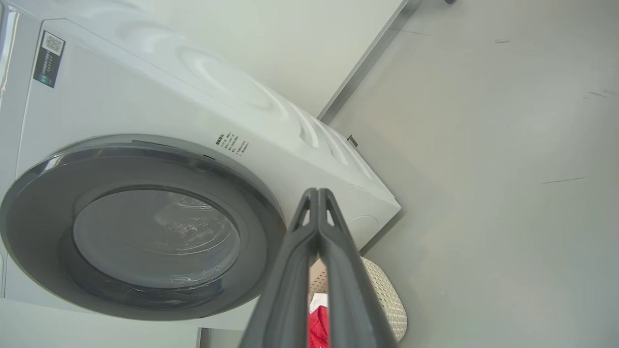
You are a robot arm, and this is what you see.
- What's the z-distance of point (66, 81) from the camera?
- ~0.215 m
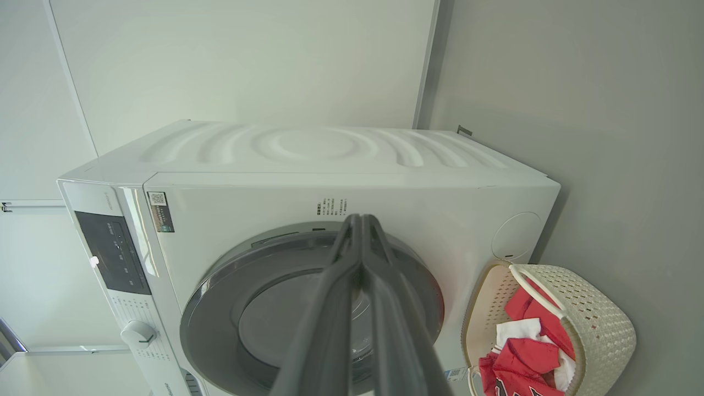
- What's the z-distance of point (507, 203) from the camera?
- ~0.341 m
